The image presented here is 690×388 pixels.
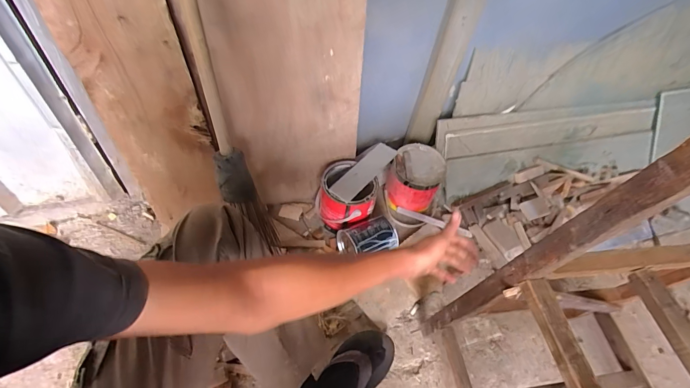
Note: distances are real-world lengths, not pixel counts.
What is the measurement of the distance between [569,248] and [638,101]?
1183mm

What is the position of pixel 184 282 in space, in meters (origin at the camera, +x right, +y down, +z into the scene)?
(-0.147, 0.082, 0.307)

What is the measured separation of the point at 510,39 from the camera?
3.844 ft

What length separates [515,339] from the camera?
818 mm

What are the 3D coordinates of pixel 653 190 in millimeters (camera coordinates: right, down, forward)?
(266, -3, 288)

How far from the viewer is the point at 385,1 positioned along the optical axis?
109.2 centimetres

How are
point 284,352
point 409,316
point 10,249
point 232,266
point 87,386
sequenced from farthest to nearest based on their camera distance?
point 409,316 > point 284,352 > point 87,386 > point 232,266 > point 10,249

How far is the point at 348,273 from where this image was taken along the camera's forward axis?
440 millimetres

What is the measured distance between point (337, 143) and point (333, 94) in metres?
0.137

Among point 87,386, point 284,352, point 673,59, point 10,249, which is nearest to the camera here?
point 10,249

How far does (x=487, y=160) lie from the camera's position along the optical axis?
1055 millimetres

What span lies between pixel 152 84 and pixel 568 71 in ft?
3.687

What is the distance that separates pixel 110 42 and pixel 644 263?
2.966 ft

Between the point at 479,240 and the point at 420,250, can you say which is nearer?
the point at 420,250

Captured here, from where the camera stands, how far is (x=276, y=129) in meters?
0.836

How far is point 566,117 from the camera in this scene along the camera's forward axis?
3.550 feet

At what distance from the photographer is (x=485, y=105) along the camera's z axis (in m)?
1.016

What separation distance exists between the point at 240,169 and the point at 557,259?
546 mm

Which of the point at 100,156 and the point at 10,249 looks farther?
the point at 100,156

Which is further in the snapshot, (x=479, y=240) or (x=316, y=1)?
(x=479, y=240)

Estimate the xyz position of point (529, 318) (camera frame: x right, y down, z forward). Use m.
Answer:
(0.467, 0.314, 0.844)

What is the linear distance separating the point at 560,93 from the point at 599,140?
25.7cm

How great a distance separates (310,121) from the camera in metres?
0.842
